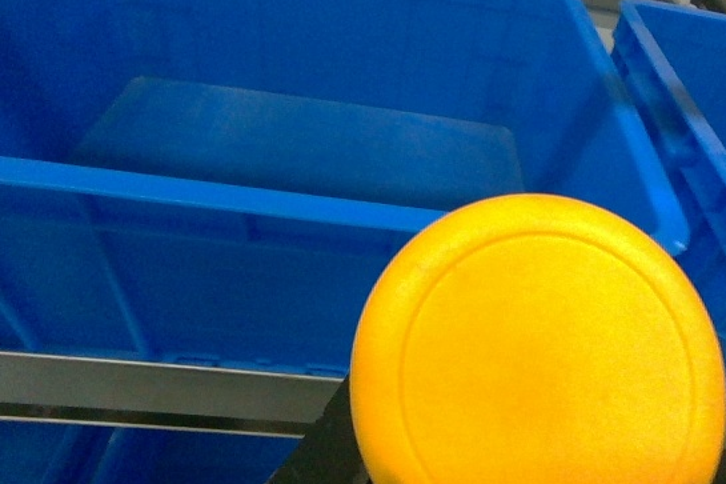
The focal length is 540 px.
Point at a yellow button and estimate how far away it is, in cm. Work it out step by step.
Location: (538, 359)
Endpoints: (352, 352), (721, 352)
Span in pixels = 721 − 352 = 369 px
True span ≈ 4.5 cm
Depth = focal length × true span ÷ span in pixels = 540 × 4.5 ÷ 369 = 6.6 cm
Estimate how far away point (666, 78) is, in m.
0.400
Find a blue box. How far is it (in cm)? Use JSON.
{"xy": [199, 194], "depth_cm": 22.7}
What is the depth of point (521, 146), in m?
0.546
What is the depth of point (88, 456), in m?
0.620
